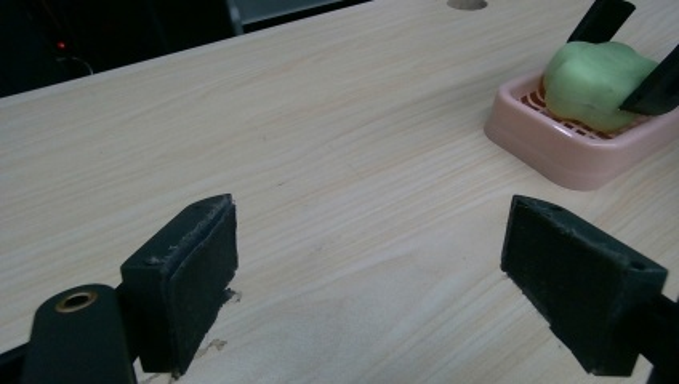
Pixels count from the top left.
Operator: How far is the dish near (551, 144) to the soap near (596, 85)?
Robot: Roughly 4.2 centimeters.
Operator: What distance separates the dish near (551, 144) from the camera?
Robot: Roughly 21.0 centimeters.
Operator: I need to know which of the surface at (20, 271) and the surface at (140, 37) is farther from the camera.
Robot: The surface at (140, 37).
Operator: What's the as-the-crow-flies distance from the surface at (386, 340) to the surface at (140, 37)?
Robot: Roughly 129.1 centimeters.
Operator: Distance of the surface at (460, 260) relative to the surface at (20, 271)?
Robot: Roughly 24.5 centimeters.
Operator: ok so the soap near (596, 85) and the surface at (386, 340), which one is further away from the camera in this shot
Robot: The soap near (596, 85).
